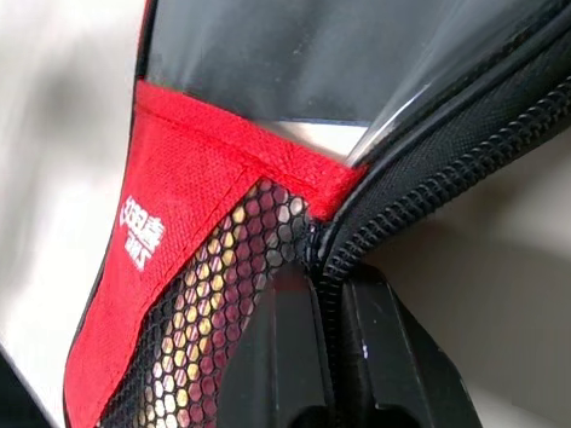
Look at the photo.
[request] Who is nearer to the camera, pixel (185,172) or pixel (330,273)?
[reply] Pixel (330,273)
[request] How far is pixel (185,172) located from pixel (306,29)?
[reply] ~5.0 centimeters
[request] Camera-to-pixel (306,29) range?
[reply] ~13.0 centimeters
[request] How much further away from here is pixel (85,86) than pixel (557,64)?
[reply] ~21.7 centimeters
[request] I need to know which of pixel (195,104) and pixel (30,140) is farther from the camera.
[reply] Pixel (30,140)
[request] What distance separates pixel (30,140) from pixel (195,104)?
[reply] ~25.8 centimeters
